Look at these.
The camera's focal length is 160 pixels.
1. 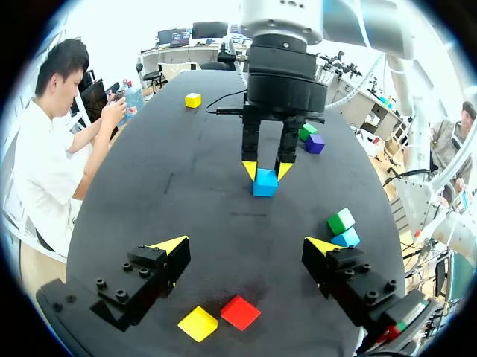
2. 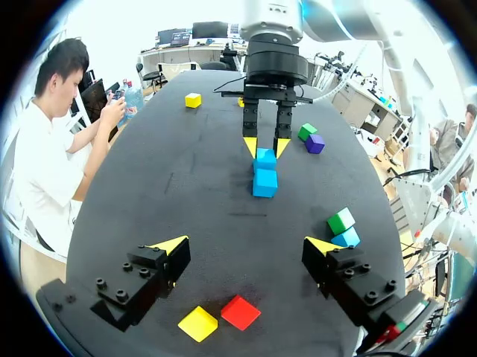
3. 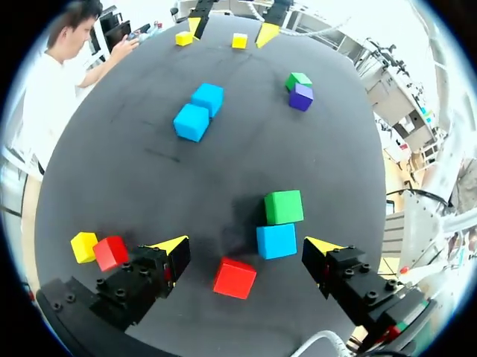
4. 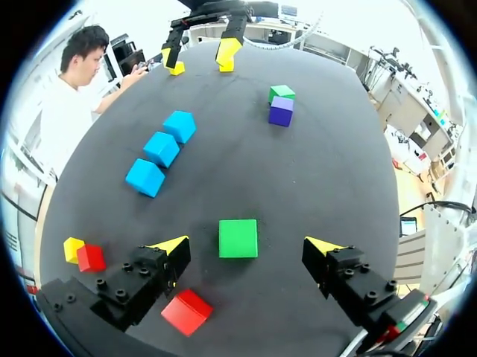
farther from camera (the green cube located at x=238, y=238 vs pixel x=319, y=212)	pixel x=319, y=212
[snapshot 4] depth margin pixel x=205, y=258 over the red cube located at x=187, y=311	1.9 inches
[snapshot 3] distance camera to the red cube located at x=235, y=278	4.6 inches
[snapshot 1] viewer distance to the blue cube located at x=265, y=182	8.7 inches
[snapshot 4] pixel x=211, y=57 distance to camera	14.3 inches
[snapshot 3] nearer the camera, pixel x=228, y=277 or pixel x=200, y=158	pixel x=228, y=277
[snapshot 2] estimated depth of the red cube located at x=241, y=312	4.7 inches
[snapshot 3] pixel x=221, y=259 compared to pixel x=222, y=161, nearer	pixel x=221, y=259
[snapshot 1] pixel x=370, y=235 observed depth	8.7 inches
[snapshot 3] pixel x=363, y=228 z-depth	7.2 inches
